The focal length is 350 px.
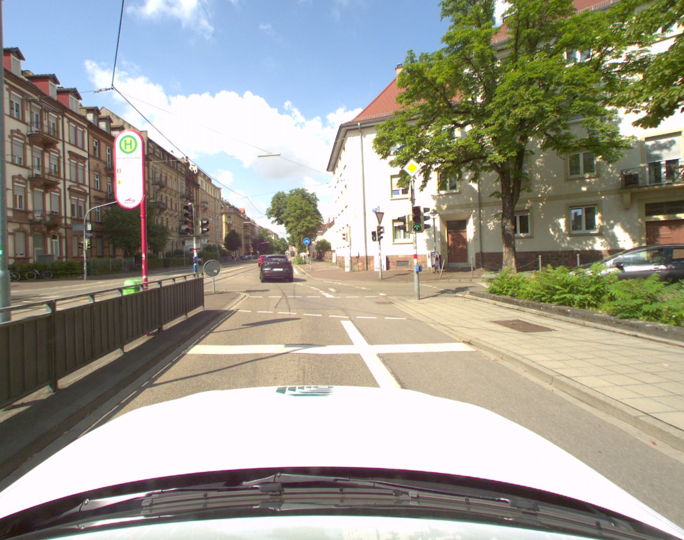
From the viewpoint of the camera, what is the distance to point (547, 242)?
2143 cm

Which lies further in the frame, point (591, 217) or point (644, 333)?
point (591, 217)

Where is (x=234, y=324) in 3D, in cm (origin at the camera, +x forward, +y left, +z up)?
(758, 240, -119)

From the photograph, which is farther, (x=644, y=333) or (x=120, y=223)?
(x=120, y=223)

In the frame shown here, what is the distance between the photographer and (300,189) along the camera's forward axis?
64933 millimetres

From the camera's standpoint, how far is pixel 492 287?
1097cm

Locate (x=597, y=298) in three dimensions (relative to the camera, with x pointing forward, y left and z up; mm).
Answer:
(7933, -5132, -547)

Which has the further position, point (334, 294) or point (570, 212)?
point (570, 212)

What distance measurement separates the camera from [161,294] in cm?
623

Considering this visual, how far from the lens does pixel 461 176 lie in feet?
75.5

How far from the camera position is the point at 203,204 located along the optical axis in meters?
75.1

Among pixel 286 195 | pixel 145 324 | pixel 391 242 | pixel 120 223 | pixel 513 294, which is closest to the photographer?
pixel 145 324

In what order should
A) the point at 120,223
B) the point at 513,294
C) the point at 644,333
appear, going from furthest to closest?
the point at 120,223 > the point at 513,294 > the point at 644,333

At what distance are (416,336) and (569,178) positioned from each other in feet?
61.3

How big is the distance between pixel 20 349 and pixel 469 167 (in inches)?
781

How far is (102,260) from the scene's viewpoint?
29879mm

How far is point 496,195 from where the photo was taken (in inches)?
880

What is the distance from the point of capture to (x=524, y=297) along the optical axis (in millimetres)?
9892

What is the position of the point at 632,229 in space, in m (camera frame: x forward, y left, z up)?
(19.56, -14.39, 2.06)

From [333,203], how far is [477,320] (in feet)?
99.7

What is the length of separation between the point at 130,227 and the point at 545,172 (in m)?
35.1

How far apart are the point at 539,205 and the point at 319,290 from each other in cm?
1459

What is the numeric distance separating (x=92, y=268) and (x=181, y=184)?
128 ft
